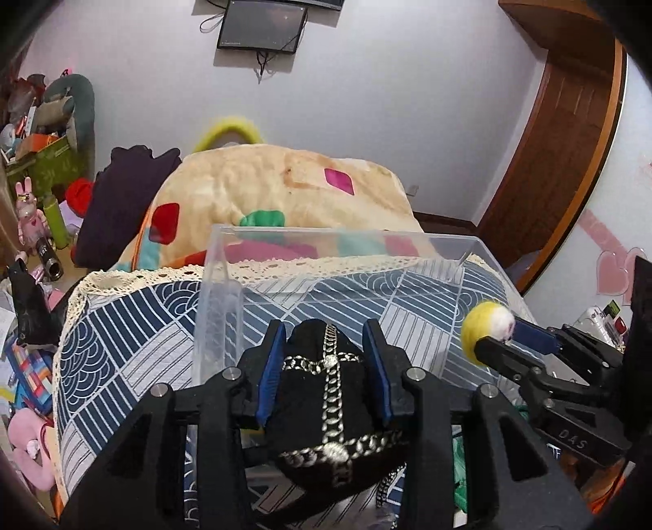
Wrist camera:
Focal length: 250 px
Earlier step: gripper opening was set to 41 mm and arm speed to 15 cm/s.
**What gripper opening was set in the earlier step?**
The gripper opening was set to 41 mm.

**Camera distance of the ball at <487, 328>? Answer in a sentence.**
The camera is separated from the ball at <487, 328> by 139 mm.

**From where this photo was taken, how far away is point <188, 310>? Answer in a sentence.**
The depth at point <188, 310> is 200 mm.

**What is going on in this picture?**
A black gripper is positioned around a black item with silver chains, next to a clear plastic bin on a blue patterned cloth in a cluttered bedroom.

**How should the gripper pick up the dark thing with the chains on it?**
Close the jaws gently around its soft body and lift slowly so the chains don't snag.

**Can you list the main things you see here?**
Clear bin, black item with silver chains, patterned cloth, blanket, yellow-and-white ball, pink toy, wooden door, wall-mounted screen

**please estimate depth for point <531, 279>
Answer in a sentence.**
From where the picture was taken, point <531, 279> is about 1013 mm away.

